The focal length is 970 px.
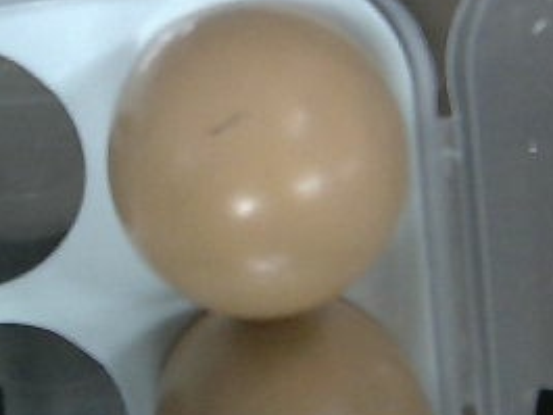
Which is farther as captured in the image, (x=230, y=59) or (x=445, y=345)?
(x=445, y=345)

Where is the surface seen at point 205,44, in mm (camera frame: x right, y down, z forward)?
(-9, -21, 123)

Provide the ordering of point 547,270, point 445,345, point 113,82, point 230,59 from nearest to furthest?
point 230,59
point 113,82
point 445,345
point 547,270

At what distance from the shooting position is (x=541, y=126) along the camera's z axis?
186 mm

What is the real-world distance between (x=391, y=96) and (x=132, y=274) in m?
0.05

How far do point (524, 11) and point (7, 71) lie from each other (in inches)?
3.72

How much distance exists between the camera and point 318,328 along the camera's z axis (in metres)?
0.14

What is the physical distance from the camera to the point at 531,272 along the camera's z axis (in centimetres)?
19.5

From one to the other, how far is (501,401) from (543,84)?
64 mm

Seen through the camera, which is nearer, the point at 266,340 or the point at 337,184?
the point at 337,184

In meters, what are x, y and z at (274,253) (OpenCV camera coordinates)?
(0.000, 0.006, 0.122)

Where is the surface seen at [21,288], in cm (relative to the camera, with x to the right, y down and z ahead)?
(-4.1, 1.3, 15.4)

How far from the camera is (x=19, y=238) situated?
0.18 m

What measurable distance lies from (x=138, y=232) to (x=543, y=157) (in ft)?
0.30

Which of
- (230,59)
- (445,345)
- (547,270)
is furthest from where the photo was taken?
(547,270)

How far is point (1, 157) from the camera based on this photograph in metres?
0.17

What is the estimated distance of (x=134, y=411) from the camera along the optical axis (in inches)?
6.40

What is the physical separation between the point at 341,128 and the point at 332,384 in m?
0.04

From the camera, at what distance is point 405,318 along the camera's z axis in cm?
16.1

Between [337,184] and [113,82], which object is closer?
[337,184]

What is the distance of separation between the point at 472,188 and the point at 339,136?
0.07 metres

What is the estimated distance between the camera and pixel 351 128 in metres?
0.12

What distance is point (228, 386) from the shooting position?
0.14 m
